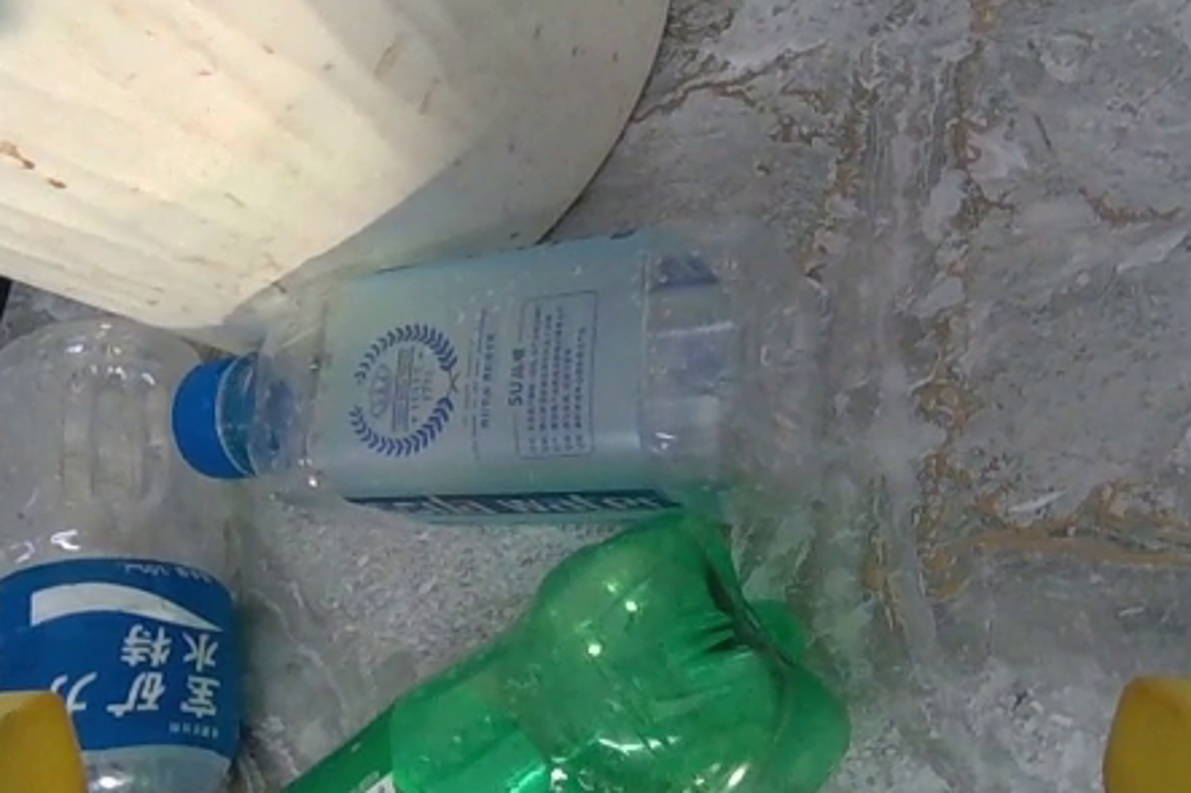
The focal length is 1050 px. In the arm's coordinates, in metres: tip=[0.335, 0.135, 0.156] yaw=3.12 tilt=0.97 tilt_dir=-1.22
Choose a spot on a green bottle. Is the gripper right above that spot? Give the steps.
Green bottle: pixel (582, 759)
Going straight down, the gripper lands at: (927, 781)
Offset right in the image ≈ -0.046 m
Offset up in the image ≈ 0.003 m
Image right, in the arm's axes = (cos(yaw), sin(yaw)) = (cos(3.12), sin(3.12)) = (-1.000, 0.022)
Image up, in the arm's axes = (-sin(yaw), cos(yaw)) = (-0.022, -1.000)
Move = offset right * image right + offset up * image up = -0.046 * (-1.000, 0.022) + 0.003 * (-0.022, -1.000) = (0.046, -0.004) m
Goal = tip + move = (0.335, 0.135) + (0.046, -0.004) = (0.381, 0.131) m
Length of the move = sqrt(0.046^2 + (-0.004)^2) = 0.046 m
Lined up (within 0.02 m)? 0.046 >= 0.02, so no
